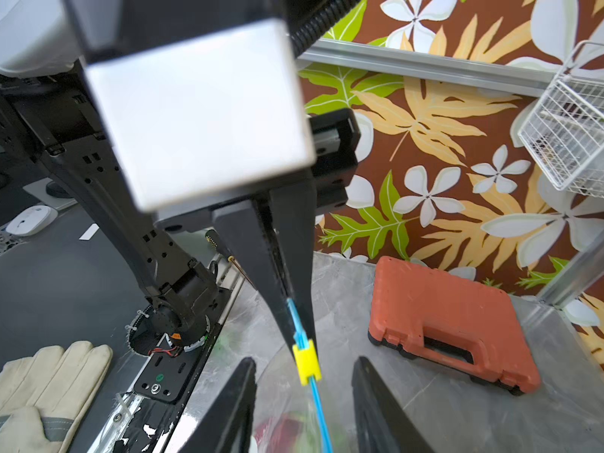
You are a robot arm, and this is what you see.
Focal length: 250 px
Looking through the camera, the point at (x=500, y=20) is about 14 inches away.
Looking through the camera, the point at (x=259, y=352) is about 18 inches away.
Looking through the camera, the point at (x=548, y=104) is about 15 inches away.
Looking through the camera, the point at (x=358, y=284) is about 23 inches away.
Looking through the camera, the point at (x=250, y=388) is about 3 inches away.
Looking through the camera, the point at (x=591, y=422) is about 16 inches away.
The point at (x=536, y=202) appears at a camera distance of 20 inches.
The distance separating the point at (x=548, y=104) and the point at (x=500, y=20) is roughly 5 inches.
